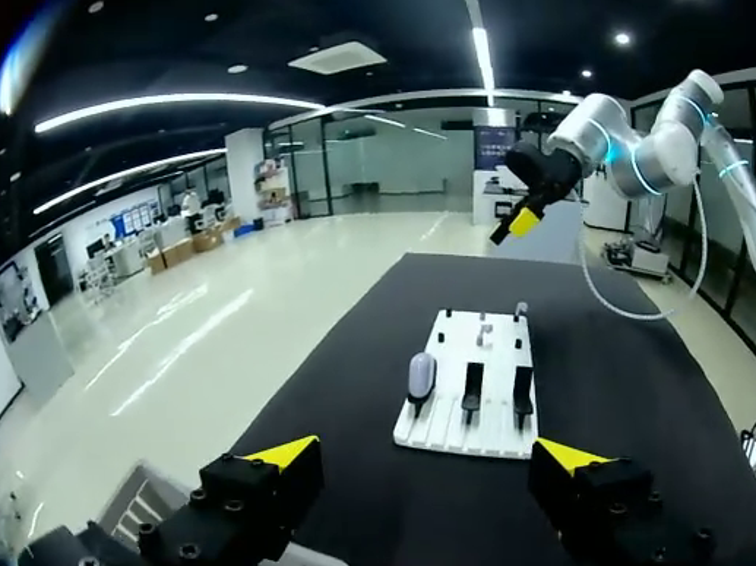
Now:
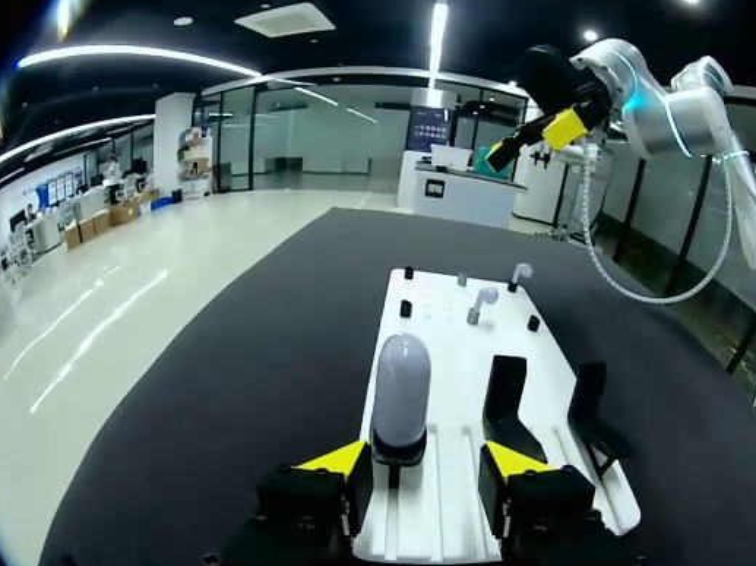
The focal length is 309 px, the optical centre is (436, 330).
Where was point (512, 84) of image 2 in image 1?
[566, 93]
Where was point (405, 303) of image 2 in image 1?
[441, 334]
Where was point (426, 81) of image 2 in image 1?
[484, 99]
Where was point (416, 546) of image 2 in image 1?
[418, 439]
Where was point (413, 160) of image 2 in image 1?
[482, 180]
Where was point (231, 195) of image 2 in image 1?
[312, 221]
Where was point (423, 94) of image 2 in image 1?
[483, 113]
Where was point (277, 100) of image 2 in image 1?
[345, 128]
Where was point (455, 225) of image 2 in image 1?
[499, 263]
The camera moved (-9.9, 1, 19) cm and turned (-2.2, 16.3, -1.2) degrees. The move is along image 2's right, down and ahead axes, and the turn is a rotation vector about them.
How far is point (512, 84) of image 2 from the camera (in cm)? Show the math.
Same point in image 1: (566, 93)
Lens distortion: too large to triangulate
Depth ≈ 363.5 cm
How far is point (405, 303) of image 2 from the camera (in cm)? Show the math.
Same point in image 1: (441, 334)
Lens distortion: small
With the camera's turn undone = (441, 334) rotated by (2.2, -16.3, 1.2) degrees = (351, 321)
Disparity in x = 351 − 405 = -54 px
Pixels from centre = 351 − 436 = -85 px
Depth = (focal length × move right − pixels from centre × move ahead) / disparity = (309 × (-9.9) − (-85) × 19) / (-54) = (-3059.1 − (-1615)) / (-54) = -1444.1 / (-54) = 26.7 cm
